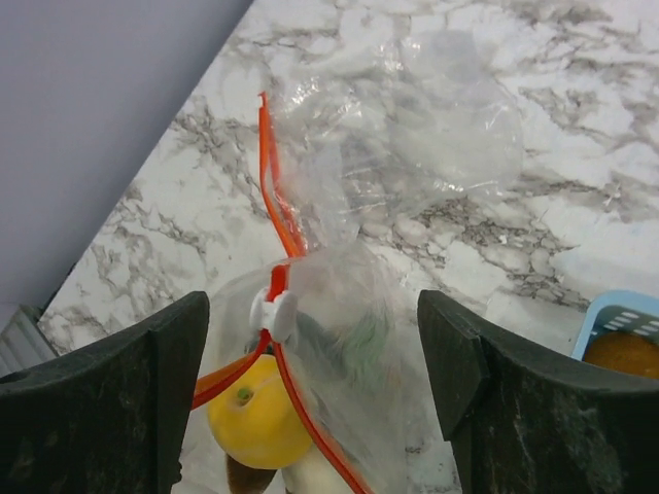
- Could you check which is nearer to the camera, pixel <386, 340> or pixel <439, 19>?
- Pixel <386, 340>.
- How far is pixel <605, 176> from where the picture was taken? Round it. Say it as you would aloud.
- Thirty-four centimetres.
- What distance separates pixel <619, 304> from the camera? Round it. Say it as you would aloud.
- Twenty-four centimetres.
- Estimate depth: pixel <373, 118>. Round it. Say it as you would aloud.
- Forty-four centimetres.
